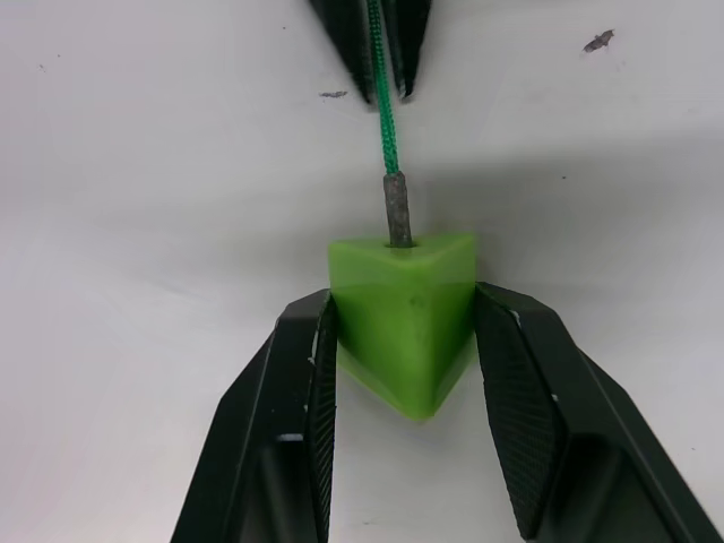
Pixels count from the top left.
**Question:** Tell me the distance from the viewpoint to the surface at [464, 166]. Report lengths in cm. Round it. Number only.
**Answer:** 10

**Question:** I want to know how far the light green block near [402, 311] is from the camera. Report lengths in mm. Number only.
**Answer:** 78

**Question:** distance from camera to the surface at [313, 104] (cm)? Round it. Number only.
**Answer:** 10

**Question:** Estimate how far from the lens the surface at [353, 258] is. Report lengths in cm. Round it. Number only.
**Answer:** 9

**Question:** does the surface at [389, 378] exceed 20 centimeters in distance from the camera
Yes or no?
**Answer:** no

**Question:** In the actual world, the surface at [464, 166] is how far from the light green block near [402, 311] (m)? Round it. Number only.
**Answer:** 0.04

